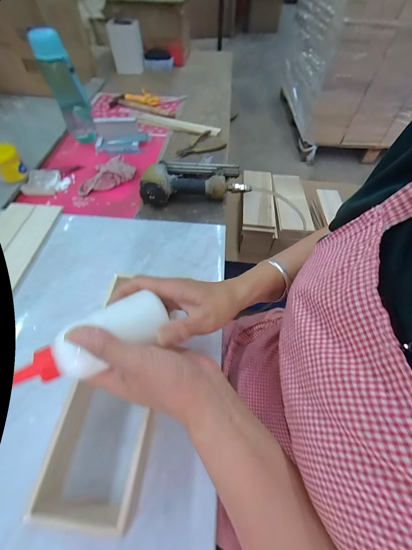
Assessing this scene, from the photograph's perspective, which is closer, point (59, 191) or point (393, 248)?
point (393, 248)

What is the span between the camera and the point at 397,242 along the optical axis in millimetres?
159

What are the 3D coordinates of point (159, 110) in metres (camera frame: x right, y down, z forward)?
(-0.165, -0.583, 0.805)

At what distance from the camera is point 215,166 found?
23.34 inches

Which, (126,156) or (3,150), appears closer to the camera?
(3,150)

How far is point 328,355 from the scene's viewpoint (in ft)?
0.532

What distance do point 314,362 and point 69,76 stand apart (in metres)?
0.799

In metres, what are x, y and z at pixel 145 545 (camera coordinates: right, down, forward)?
(-0.065, 0.290, 0.243)

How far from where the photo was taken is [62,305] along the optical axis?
0.389 meters

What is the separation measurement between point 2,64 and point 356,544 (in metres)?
1.312

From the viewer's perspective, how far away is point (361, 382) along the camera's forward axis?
13.7cm

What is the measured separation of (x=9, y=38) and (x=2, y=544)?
117.7cm

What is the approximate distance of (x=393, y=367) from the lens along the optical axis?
0.405ft

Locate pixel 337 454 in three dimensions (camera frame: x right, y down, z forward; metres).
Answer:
(0.079, 0.107, 0.136)

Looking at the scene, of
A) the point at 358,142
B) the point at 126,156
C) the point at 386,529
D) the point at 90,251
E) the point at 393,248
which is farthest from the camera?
the point at 358,142

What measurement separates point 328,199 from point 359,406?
2.931 ft

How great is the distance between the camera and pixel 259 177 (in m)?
0.835

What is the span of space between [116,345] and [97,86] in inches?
49.73

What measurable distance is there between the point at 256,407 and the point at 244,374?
0.049 metres

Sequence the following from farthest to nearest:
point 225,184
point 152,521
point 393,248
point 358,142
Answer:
point 358,142
point 225,184
point 152,521
point 393,248

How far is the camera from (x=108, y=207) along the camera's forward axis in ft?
1.830

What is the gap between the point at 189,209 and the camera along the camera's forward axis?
53.9 cm

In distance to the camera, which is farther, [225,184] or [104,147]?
[104,147]
